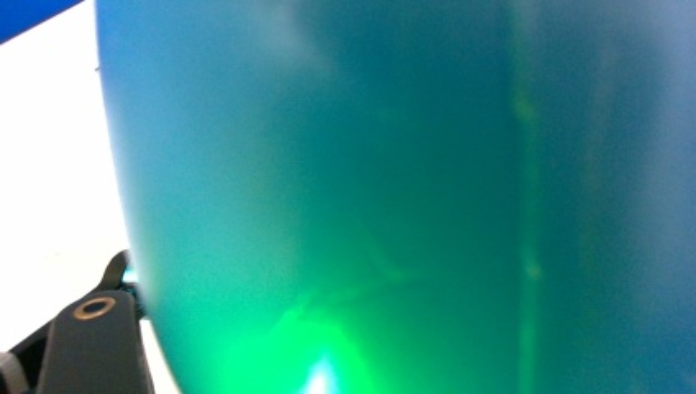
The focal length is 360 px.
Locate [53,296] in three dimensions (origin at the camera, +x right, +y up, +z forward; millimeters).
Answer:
(-150, -51, 181)

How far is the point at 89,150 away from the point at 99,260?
0.260ft

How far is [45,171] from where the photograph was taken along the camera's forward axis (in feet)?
0.716

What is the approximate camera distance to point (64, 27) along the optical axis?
286 millimetres

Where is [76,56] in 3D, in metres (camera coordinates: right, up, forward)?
(-0.205, 0.106, 0.268)

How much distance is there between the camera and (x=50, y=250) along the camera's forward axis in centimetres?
19.3

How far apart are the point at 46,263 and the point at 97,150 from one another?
74 millimetres

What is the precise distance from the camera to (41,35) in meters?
0.282

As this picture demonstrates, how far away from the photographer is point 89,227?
19.9cm

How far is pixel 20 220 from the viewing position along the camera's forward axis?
0.202 metres

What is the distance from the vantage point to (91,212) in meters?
0.203

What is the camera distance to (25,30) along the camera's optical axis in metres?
0.286

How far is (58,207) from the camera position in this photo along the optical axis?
205mm

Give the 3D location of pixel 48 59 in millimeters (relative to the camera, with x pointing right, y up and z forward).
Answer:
(-226, 103, 268)
